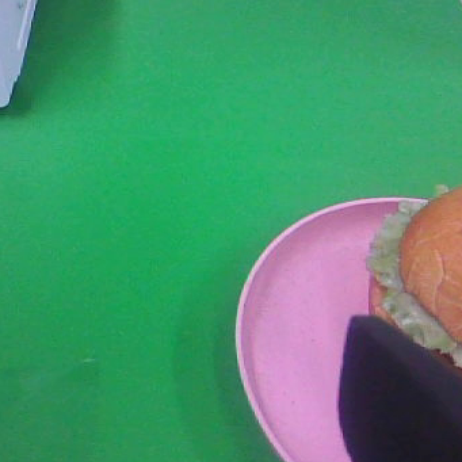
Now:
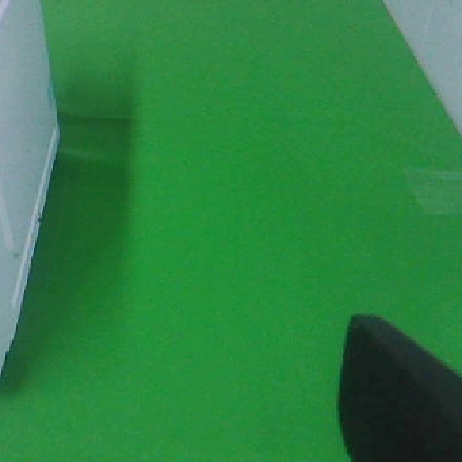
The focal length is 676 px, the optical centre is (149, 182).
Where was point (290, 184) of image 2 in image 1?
out of view
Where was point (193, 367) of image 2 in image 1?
[172, 98]
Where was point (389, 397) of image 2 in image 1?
on the gripper
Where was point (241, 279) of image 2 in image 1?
[215, 39]
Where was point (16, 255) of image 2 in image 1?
[19, 6]
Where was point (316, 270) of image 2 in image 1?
[280, 32]
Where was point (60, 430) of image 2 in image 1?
[61, 138]
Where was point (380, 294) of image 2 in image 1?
[334, 47]
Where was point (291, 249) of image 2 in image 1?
[260, 18]
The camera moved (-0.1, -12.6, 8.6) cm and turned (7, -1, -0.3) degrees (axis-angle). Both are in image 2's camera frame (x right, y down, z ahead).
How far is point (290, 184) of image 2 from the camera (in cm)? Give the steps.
Same point in image 1: out of view, so can't triangulate
Depth ≈ 59.5 cm
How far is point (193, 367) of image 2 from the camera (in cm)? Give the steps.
Same point in image 1: (172, 98)
Lens distortion: small
Without the rotation = (172, 98) rotated by (-7, 1, 0.3) degrees = (184, 181)
Parallax in y = 181 − 367 = -186 px
Pixels from centre = 181 − 182 = -1 px
Depth = (focal length × move down − pixels from centre × move ahead) ÷ parallax = (676 × (-12.6) − (-1) × 8.6) ÷ (-186) = (-8517.6 − (-8.6)) ÷ (-186) = -8509 ÷ (-186) = 45.7 cm
